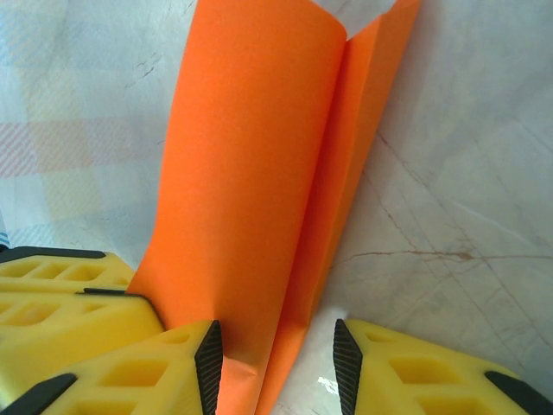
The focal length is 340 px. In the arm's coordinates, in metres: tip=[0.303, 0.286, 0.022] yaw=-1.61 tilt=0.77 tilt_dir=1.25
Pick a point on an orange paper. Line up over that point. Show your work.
Orange paper: pixel (251, 120)
Where the gripper would land: (277, 336)
Gap right in the image: about 0.001 m
Gap up in the image: about 0.058 m
Image right, in the arm's axes = (cos(yaw), sin(yaw)) = (cos(-1.61), sin(-1.61)) = (-0.039, -0.999)
Image up, in the arm's axes = (-sin(yaw), cos(yaw)) = (0.999, -0.039)
Move = gap right * image right + gap up * image up = 0.001 * (-0.039, -0.999) + 0.058 * (0.999, -0.039) = (0.058, -0.003) m
Goal = tip + move = (0.303, 0.286) + (0.058, -0.003) = (0.361, 0.283) m
Distance to move = sqrt(0.058^2 + (-0.003)^2) = 0.058 m
Already lined up (within 0.02 m)? 0.058 >= 0.02, so no
